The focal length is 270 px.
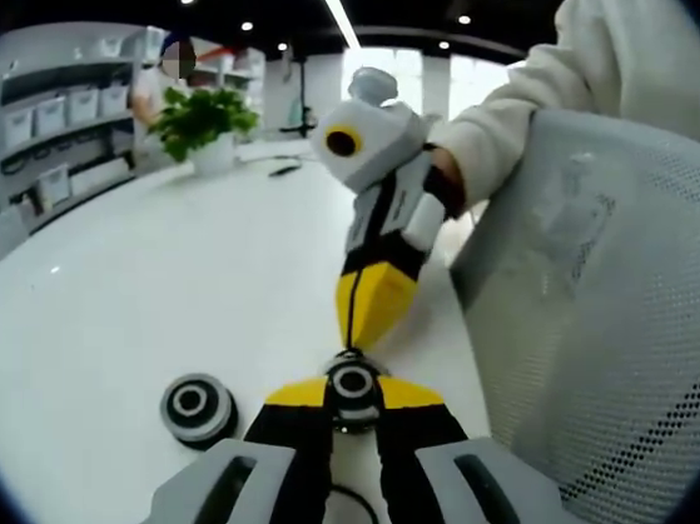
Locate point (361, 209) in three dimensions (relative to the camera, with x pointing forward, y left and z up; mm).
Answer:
(208, -9, 41)

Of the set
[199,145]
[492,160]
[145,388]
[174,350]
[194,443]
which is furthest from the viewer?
[199,145]

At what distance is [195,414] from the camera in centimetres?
9.8

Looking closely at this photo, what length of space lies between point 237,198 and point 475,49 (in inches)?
212.85

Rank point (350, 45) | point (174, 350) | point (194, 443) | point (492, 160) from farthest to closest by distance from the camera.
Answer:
point (350, 45)
point (492, 160)
point (174, 350)
point (194, 443)

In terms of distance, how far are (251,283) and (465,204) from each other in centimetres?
20.4

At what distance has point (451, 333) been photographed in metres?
0.179

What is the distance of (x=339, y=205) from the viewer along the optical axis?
1.374ft

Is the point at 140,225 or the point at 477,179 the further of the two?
the point at 140,225

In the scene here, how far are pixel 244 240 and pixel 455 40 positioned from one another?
17.237ft

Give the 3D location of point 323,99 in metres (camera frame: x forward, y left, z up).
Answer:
(4.286, 0.488, 3.020)

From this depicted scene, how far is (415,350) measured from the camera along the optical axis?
0.166m

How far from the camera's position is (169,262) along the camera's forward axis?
26.1 cm

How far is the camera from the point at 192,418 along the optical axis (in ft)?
0.315

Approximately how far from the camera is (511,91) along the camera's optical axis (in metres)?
0.206

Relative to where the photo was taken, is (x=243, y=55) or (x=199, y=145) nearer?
(x=199, y=145)

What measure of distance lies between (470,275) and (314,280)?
0.150 meters

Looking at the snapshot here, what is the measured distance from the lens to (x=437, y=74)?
3.841 metres

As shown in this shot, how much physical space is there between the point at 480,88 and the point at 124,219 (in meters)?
5.447

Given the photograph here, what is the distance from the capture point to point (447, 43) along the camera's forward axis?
11.269 ft

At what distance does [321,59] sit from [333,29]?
0.730m

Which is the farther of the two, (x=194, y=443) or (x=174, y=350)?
(x=174, y=350)

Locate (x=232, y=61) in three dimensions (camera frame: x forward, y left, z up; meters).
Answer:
(2.648, 1.628, 2.758)
